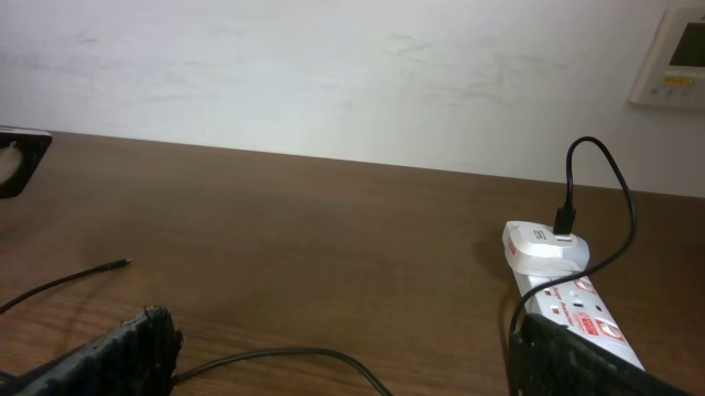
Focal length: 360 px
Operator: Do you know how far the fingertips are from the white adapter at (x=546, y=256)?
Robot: About 300mm
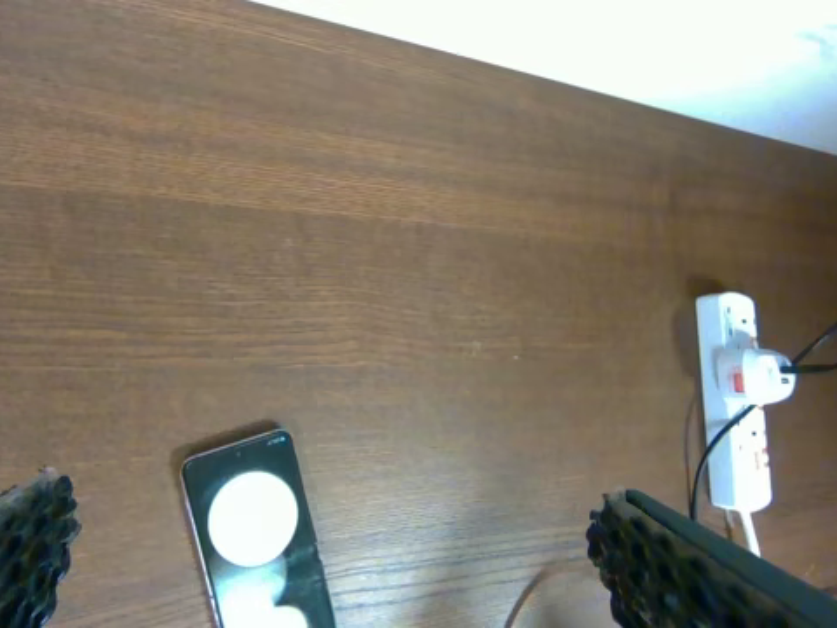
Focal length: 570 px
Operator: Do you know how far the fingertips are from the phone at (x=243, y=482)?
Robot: About 270mm
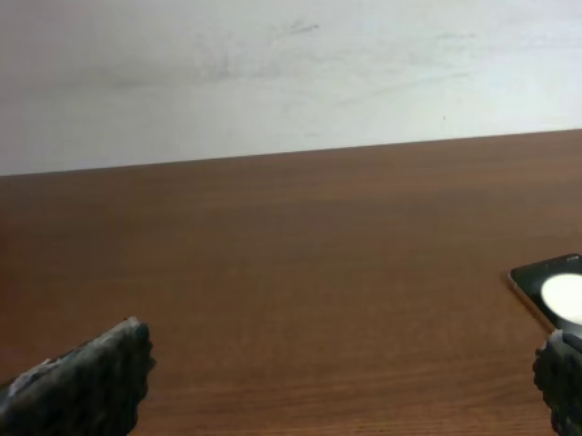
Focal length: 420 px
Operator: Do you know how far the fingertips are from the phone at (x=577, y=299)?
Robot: About 288mm
